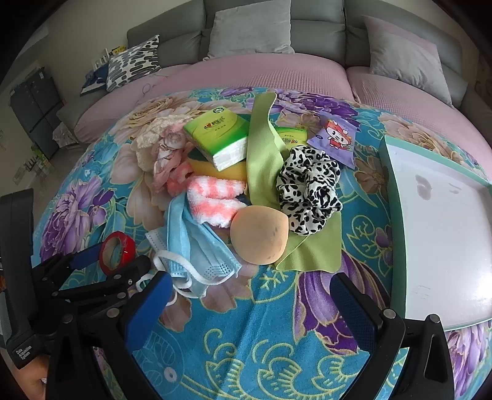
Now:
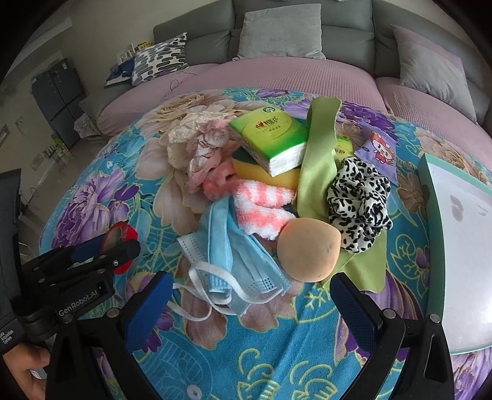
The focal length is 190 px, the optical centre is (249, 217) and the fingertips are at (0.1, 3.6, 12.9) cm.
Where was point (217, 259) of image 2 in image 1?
[174, 246]
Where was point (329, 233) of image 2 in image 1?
[274, 217]
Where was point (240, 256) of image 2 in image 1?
[198, 245]
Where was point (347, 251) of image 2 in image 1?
[296, 233]
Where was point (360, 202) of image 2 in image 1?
[305, 187]
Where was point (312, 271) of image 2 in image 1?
[262, 254]
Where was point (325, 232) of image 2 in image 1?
[270, 216]
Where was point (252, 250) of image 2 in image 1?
[206, 237]
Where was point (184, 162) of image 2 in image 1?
[151, 165]
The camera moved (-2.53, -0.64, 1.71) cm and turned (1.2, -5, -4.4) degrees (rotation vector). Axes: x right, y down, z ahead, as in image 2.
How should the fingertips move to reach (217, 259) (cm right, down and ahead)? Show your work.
In image 1: (174, 246)
Lens distortion: too large to triangulate
Depth ≈ 12.2 cm
Right of the camera = (x − centre x) × depth / focal length = (217 − 249) × 12.2 / 190 = -2.1 cm
Down from the camera = (y − centre y) × depth / focal length = (259 − 217) × 12.2 / 190 = 2.7 cm
From the fingertips = (right, down, depth) − fingertips = (-2.1, 2.7, 12.2) − (0.1, 3.6, 12.9) = (-2.2, -0.9, -0.7) cm
Between the fingers? maybe
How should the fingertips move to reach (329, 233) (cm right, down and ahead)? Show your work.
In image 1: (274, 217)
Lens distortion: too large to triangulate
Depth ≈ 12.9 cm
Right of the camera ≈ 5.8 cm
Down from the camera ≈ 1.1 cm
From the fingertips = (right, down, depth) − fingertips = (5.8, 1.1, 12.9) − (0.1, 3.6, 12.9) = (5.7, -2.5, 0.0) cm
Between the fingers? no
